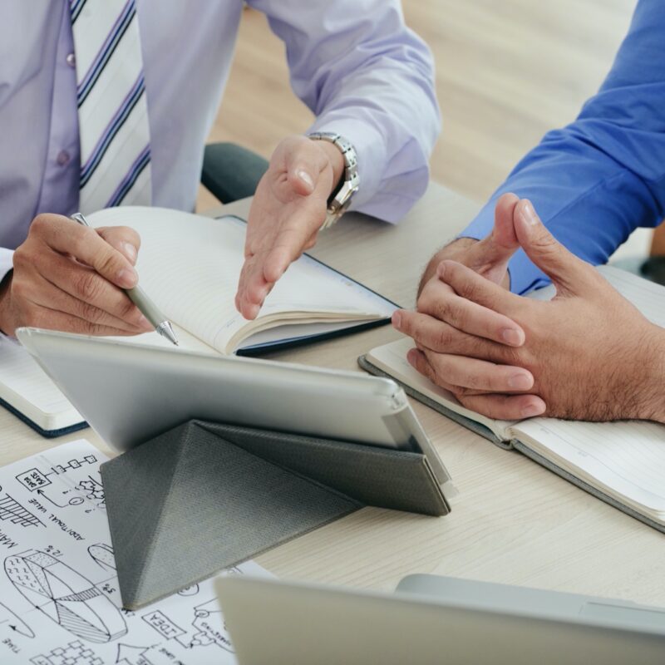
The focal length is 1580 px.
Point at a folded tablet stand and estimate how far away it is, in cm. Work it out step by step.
Pixel: (241, 498)
Edge pixels: (109, 523), (428, 463)
Apparent span = √((428 - 109)² + (523 - 463)²) = 325 px
True span ≈ 19.0 cm
Depth = focal length × true span / apparent span = 1580 × 19.0 / 325 = 92.4 cm
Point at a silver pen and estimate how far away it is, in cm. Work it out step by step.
Pixel: (143, 301)
Edge pixels: (75, 213), (176, 346)
Apparent span = √((176 - 75)² + (346 - 213)²) = 167 px
True span ≈ 10.8 cm
Depth = focal length × true span / apparent span = 1580 × 10.8 / 167 = 102.2 cm
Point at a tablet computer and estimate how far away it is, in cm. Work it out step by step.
Pixel: (223, 394)
Edge pixels: (20, 341), (419, 424)
Apparent span = √((419 - 20)² + (424 - 341)²) = 408 px
True span ≈ 23.2 cm
Depth = focal length × true span / apparent span = 1580 × 23.2 / 408 = 89.8 cm
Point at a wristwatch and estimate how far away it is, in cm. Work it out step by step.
Pixel: (347, 182)
Edge pixels: (338, 134), (338, 219)
Apparent span = 219 - 134 = 85 px
True span ≈ 6.7 cm
Depth = focal length × true span / apparent span = 1580 × 6.7 / 85 = 124.5 cm
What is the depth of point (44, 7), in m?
1.26
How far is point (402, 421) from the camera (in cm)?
87.8
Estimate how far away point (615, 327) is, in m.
1.07
